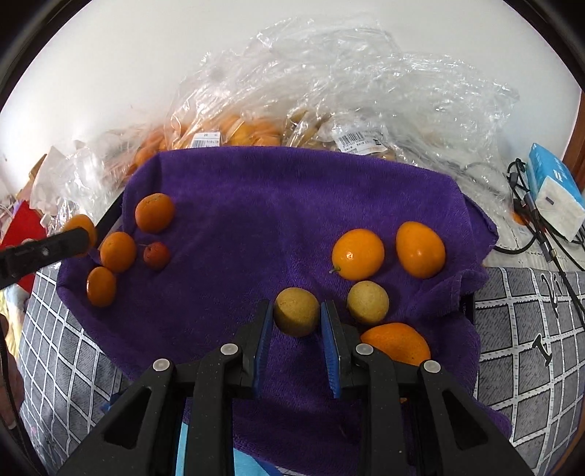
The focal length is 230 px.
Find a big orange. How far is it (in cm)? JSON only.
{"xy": [358, 253], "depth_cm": 12.8}
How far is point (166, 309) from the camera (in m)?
0.144
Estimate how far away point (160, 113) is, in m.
0.305
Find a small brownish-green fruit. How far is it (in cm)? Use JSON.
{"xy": [295, 306], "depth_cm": 11.4}
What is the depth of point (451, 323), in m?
0.099
